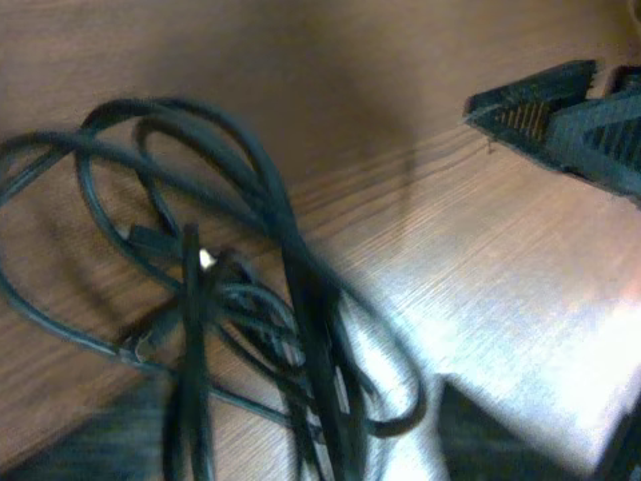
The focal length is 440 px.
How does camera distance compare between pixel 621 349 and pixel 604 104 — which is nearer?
pixel 604 104

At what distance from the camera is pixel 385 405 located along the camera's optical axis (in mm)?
273

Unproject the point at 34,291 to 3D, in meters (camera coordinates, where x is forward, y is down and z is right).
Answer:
(0.181, 0.022, -0.123)

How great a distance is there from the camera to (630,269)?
50.7 centimetres

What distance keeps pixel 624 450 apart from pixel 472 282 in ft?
0.827

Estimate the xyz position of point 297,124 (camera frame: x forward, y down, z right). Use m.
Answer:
(0.275, -0.073, -0.015)

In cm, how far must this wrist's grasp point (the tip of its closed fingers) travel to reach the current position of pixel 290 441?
15.8

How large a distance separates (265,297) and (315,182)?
0.279ft

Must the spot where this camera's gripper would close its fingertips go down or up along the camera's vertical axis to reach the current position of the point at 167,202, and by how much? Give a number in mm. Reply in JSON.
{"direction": "up", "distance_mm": 53}

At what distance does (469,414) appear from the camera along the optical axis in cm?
8.0

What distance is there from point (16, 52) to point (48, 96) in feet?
0.076

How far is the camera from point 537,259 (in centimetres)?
39.9

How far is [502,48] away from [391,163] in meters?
0.221

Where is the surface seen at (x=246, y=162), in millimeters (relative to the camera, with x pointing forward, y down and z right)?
(249, -45, -43)

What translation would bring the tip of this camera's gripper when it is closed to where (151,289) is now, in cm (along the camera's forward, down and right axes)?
(11.3, -1.0, -7.8)

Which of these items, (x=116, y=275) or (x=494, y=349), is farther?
(x=494, y=349)

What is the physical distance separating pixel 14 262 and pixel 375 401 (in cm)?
20.9

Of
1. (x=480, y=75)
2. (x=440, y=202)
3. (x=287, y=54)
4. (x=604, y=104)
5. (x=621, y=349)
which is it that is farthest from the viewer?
(x=621, y=349)

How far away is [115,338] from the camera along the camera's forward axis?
0.639 ft

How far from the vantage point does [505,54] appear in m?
0.436

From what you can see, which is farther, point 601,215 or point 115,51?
point 601,215

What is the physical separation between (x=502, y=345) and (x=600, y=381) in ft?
0.508

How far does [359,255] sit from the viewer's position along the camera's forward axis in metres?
0.284

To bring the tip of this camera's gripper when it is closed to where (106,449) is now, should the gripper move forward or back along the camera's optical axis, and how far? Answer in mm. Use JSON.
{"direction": "back", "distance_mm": 30}

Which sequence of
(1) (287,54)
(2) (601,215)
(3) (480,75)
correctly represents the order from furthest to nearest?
(2) (601,215), (3) (480,75), (1) (287,54)

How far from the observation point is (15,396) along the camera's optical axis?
0.559ft

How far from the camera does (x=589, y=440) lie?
0.396 m
